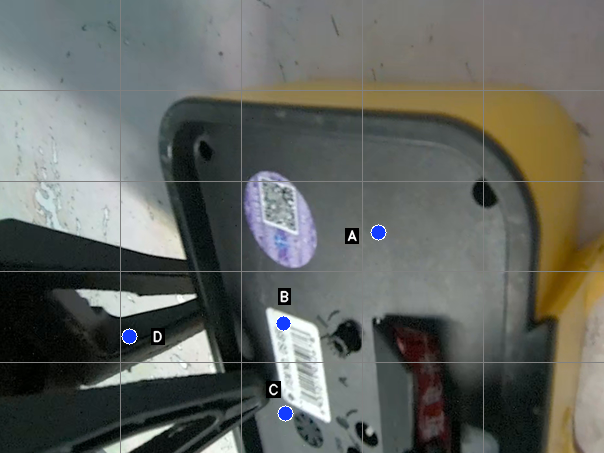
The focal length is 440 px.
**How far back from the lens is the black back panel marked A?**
roughly 88 millimetres

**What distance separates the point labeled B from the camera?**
roughly 117 millimetres

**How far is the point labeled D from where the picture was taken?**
roughly 176 millimetres

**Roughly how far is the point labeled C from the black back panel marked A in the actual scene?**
roughly 68 millimetres

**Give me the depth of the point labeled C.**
roughly 132 millimetres

